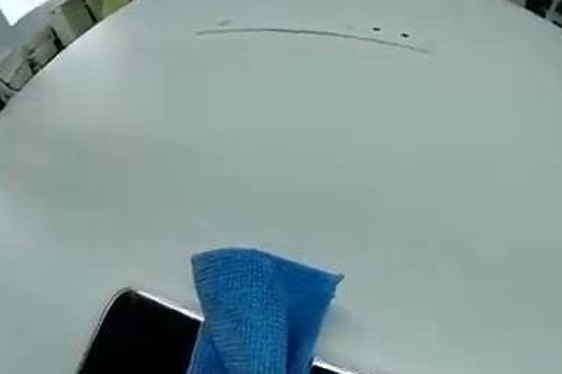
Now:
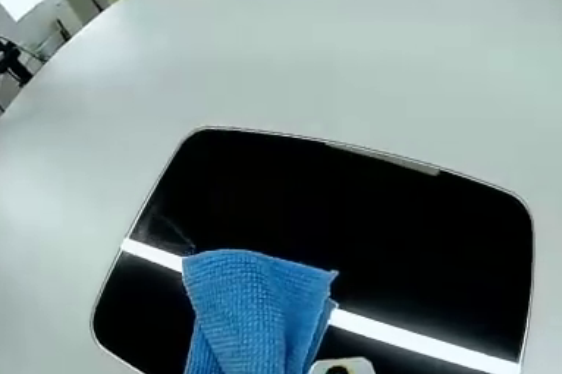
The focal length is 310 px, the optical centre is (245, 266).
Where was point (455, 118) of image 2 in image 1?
[459, 280]
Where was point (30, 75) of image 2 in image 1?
[2, 105]
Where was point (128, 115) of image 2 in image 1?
[65, 222]
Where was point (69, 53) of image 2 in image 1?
[34, 93]
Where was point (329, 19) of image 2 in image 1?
[315, 92]
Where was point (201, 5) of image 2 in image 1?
[170, 51]
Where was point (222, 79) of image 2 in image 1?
[169, 190]
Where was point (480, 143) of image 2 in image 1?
[482, 320]
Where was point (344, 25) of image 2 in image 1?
[333, 104]
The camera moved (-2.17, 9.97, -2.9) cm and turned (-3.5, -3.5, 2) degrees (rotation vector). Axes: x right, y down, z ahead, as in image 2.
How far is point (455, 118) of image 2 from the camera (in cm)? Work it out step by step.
In image 1: (459, 280)
Lens distortion: too large to triangulate
Estimated depth: about 16.2 cm
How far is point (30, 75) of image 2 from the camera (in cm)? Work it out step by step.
In image 1: (2, 105)
Lens distortion: too large to triangulate
Estimated depth: about 61.8 cm
